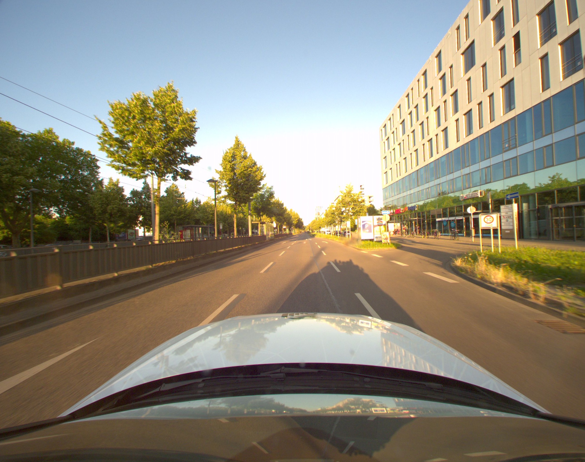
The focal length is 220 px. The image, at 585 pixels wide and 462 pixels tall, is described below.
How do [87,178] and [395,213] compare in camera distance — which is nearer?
[87,178]

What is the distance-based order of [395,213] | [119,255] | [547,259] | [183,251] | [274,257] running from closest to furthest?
[119,255] < [547,259] < [183,251] < [274,257] < [395,213]

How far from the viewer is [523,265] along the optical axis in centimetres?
600

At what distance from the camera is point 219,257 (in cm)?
1212

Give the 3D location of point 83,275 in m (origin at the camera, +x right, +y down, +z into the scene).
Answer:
(-5.29, 1.12, 5.43)

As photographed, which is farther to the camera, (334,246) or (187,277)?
(334,246)

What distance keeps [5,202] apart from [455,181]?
4752cm

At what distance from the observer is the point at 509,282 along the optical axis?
16.1 ft

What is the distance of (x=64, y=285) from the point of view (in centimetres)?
497

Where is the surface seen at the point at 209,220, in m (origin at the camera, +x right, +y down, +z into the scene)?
(-15.48, -1.54, 38.92)

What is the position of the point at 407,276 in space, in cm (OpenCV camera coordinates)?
(357, 146, 701)

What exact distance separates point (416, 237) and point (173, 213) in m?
32.3

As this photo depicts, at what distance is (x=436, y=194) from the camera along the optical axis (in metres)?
31.2

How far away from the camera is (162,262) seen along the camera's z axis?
837 cm

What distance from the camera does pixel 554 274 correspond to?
5193mm

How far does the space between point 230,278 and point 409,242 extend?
20.9 meters

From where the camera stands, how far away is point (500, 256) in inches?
335

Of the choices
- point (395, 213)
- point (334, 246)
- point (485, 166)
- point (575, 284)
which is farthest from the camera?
point (395, 213)

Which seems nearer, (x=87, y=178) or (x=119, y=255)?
(x=119, y=255)

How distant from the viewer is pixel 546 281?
4.97 m

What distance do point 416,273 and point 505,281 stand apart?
2.35 m

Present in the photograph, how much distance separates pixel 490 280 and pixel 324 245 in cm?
1651

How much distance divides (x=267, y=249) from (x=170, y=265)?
10817 millimetres
